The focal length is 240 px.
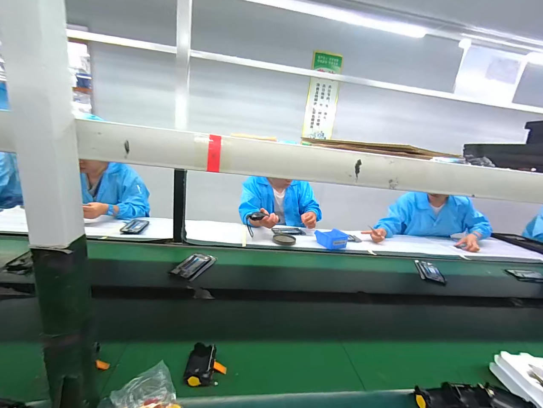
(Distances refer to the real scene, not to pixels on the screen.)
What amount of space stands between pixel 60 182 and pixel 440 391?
28.89 inches

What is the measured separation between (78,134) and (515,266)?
175.2cm

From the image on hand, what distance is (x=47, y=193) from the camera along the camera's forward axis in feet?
0.892

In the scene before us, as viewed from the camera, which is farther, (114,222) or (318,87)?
(318,87)

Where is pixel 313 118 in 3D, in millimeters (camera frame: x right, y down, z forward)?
(419, -862, 2428)

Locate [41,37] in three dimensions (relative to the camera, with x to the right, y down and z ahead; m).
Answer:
(-0.229, -0.165, 0.239)

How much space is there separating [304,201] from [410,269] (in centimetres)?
69.5

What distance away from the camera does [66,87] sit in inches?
10.71

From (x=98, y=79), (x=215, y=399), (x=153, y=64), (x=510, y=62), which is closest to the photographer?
(x=215, y=399)

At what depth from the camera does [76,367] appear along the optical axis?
331 mm

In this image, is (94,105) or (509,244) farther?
(94,105)

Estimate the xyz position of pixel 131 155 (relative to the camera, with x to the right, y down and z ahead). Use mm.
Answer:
(-183, -64, 316)

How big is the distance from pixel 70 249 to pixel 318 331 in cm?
69.9

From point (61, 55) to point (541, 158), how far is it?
122.5cm

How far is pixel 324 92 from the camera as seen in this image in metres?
2.366

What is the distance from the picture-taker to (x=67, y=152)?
28.4cm

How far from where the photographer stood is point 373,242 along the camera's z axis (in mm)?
1327

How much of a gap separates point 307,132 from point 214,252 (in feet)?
6.072

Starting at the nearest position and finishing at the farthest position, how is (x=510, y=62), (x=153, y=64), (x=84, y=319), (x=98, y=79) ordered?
(x=84, y=319) → (x=510, y=62) → (x=98, y=79) → (x=153, y=64)

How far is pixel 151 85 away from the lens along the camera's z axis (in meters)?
2.418

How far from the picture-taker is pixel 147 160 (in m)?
0.323

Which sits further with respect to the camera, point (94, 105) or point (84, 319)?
point (94, 105)

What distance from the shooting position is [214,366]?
18.94 inches
